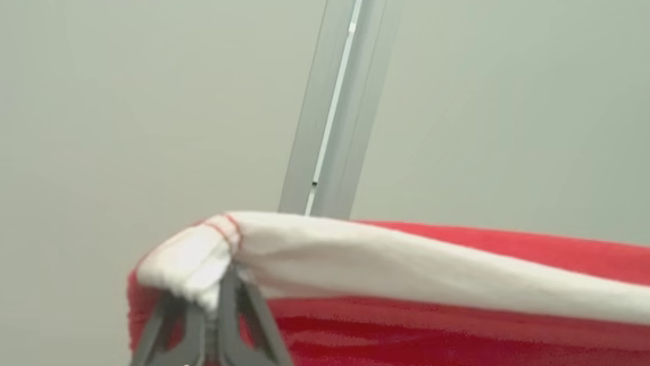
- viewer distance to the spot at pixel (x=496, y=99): 631 millimeters.
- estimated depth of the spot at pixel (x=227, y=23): 502 millimeters.
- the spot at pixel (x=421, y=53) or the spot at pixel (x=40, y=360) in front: The spot at pixel (x=40, y=360).
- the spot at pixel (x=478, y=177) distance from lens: 631 millimeters.
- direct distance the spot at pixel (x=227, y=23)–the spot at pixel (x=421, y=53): 195 millimeters.
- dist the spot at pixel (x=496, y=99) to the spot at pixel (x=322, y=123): 191 millimeters.
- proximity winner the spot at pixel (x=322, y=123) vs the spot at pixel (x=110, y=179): The spot at pixel (x=110, y=179).
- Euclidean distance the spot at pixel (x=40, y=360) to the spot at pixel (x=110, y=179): 176 millimeters.
